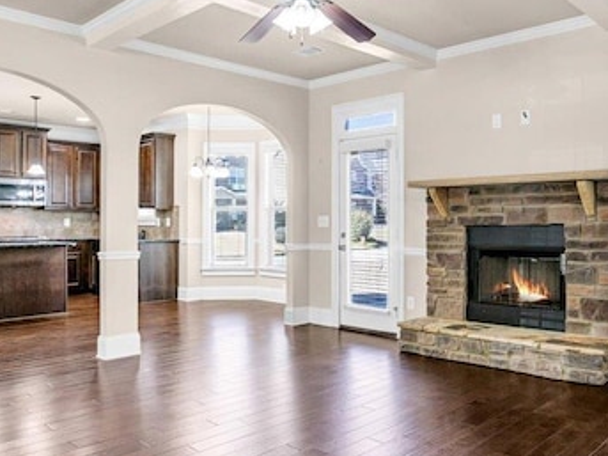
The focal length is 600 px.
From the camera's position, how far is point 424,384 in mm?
4434

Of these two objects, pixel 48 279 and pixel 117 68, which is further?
pixel 48 279

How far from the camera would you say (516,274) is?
5.38 metres

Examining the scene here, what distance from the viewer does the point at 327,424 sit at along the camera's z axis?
11.9 feet

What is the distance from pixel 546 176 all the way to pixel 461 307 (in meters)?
1.56

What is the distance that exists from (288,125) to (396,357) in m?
3.05

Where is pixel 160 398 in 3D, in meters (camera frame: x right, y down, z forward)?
(-0.97, 1.16, 4.27)

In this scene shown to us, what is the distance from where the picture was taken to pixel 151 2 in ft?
14.1

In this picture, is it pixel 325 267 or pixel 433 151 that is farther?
pixel 325 267

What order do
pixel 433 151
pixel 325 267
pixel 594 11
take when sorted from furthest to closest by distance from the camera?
pixel 325 267
pixel 433 151
pixel 594 11

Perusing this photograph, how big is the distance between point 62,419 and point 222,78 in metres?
3.75

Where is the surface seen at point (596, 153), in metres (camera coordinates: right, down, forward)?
(2.40, -0.61, 4.70)

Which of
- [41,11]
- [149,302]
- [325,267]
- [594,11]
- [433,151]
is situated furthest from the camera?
[149,302]

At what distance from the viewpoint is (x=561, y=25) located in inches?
191

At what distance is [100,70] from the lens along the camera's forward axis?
17.9 ft

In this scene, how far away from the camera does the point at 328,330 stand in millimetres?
6744

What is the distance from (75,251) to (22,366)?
5.42 meters

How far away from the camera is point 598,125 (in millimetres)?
4679

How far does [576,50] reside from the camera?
4787 mm

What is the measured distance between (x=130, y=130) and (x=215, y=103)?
1029 mm

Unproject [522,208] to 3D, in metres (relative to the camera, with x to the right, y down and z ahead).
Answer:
(1.95, -0.17, 5.19)

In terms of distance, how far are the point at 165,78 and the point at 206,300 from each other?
4302mm
